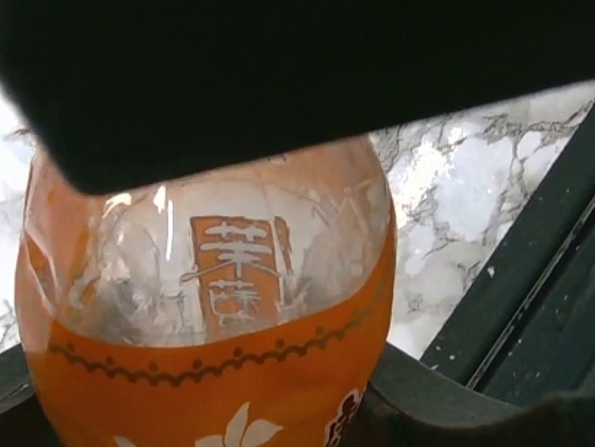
The camera sees the spot at (335,235) at a depth of 7.4cm.
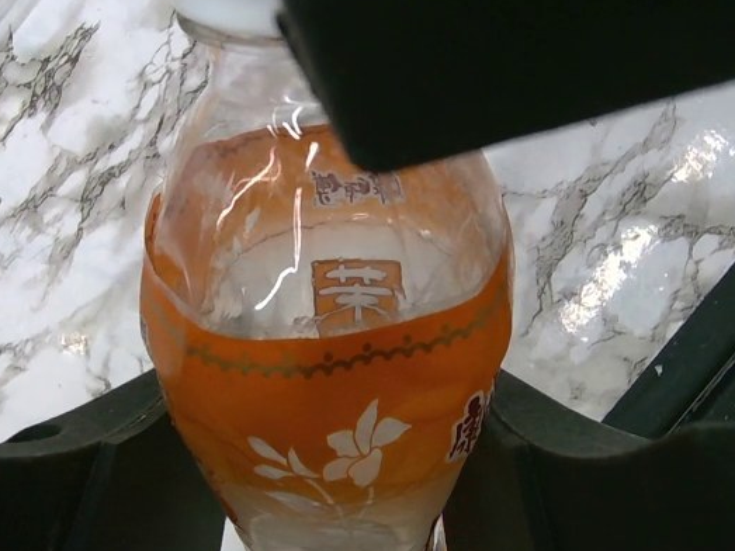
The camera sees the spot at (661,422) at a depth of 30.0cm.
